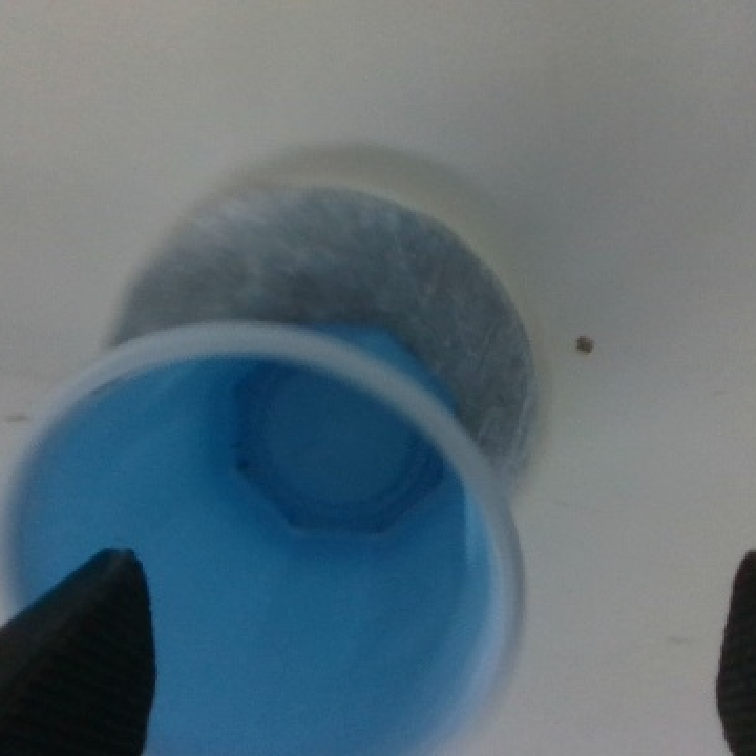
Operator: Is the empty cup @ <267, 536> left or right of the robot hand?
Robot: left
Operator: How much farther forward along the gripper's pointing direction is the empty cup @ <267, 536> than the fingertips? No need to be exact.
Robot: 0.07 metres
